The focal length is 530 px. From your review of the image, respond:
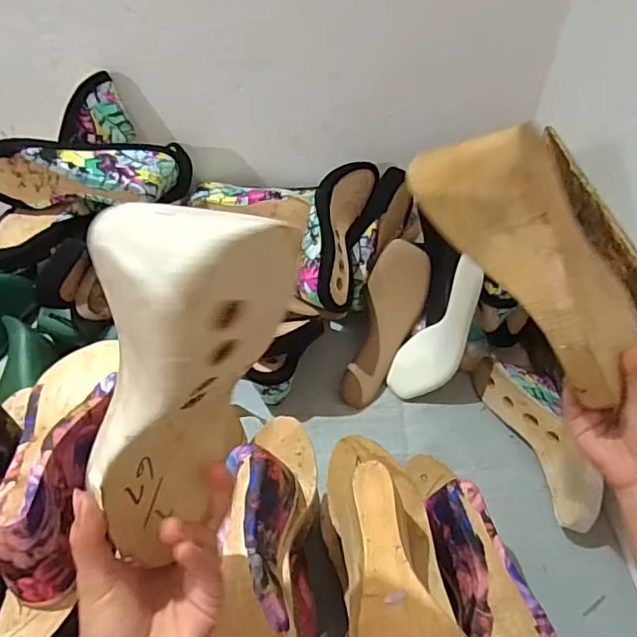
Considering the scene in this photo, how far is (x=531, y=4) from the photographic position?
2.297 feet

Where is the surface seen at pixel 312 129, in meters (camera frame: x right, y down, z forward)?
(-0.009, -0.292, 0.814)

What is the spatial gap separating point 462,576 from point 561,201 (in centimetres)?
34.5

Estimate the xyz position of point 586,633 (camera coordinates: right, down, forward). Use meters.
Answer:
(0.273, 0.321, 0.538)

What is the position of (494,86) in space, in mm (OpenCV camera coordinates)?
(253, -334, 760)

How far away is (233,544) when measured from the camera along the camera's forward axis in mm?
387

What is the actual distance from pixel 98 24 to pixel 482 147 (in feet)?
1.879

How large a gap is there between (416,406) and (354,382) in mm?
89

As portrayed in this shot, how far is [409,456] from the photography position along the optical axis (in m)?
0.649

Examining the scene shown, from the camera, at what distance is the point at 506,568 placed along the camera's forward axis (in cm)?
47.1

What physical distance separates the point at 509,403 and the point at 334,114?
0.493 meters

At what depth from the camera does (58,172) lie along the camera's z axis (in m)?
0.624

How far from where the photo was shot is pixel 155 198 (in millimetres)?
655

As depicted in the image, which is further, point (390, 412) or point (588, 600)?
point (390, 412)

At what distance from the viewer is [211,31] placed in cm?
72.1

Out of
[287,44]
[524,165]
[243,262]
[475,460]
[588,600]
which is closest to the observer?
[243,262]

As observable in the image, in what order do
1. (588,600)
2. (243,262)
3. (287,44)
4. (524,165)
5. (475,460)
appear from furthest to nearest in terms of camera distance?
(287,44) > (475,460) > (588,600) > (524,165) > (243,262)

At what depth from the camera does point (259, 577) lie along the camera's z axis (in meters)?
0.371

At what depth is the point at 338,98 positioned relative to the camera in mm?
800

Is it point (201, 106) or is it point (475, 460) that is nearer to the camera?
point (475, 460)

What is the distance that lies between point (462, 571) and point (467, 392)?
317 millimetres

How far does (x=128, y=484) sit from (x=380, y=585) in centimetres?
19.2

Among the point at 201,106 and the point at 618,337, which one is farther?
the point at 201,106
